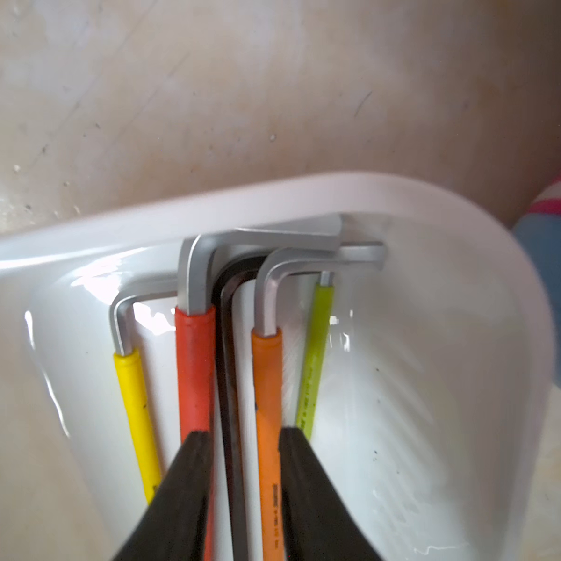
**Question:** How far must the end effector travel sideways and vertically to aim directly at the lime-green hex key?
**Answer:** 3cm right and 3cm up

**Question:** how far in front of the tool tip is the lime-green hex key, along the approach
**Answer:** 4cm

